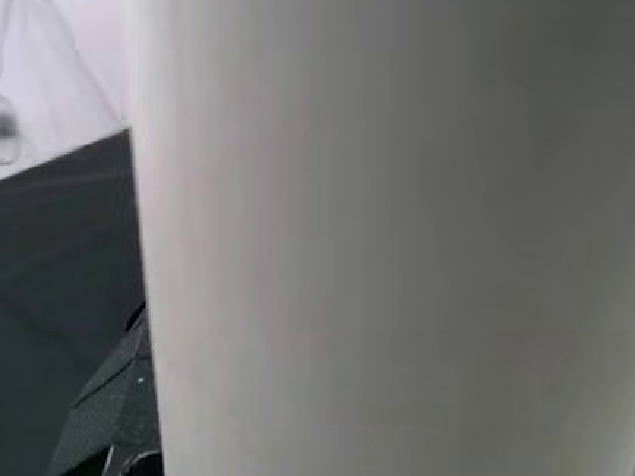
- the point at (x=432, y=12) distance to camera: 4.3 centimetres.
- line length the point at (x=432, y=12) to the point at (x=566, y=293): 2.4 centimetres.
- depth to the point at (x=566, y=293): 4.8 centimetres.
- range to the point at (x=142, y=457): 6.4 centimetres.
